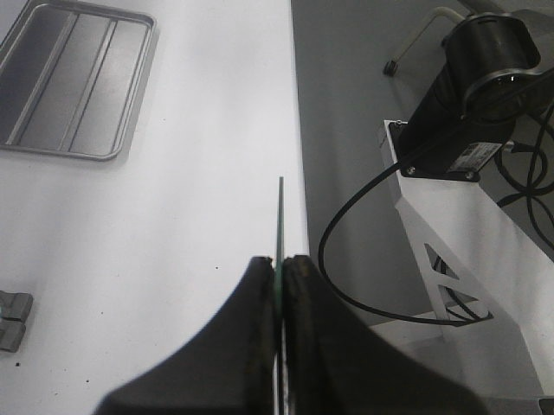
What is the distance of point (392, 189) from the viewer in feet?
1.571

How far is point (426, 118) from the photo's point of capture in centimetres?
44.3

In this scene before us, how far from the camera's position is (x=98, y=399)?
291 millimetres

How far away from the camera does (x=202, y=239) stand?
376 mm

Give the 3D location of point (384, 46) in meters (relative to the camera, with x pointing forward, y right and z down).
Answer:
(2.060, 0.517, -0.687)

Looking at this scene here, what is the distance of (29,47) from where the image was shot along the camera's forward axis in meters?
0.469

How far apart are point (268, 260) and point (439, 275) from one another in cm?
43.6

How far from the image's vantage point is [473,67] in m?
0.373

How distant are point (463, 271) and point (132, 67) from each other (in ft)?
1.430

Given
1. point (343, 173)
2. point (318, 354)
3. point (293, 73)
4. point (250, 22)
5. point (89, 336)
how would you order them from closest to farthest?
point (318, 354) < point (89, 336) < point (293, 73) < point (250, 22) < point (343, 173)

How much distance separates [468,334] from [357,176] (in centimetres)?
101.9

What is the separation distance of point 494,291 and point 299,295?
0.439 m

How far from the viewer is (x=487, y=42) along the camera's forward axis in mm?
370

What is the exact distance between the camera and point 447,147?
1.422 ft

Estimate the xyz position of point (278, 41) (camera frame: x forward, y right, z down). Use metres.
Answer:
(0.571, 0.001, -0.198)

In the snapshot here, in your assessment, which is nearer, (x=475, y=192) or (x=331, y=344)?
(x=331, y=344)

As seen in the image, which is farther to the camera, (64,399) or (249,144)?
(249,144)

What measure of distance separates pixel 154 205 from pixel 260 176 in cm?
10.7

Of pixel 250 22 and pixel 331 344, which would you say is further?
pixel 250 22

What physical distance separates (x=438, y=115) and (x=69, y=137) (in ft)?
1.183

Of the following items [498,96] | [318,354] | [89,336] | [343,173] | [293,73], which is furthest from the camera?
[343,173]

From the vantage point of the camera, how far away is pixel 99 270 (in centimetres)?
34.3

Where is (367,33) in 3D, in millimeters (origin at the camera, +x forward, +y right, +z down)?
(2093, 440, -761)
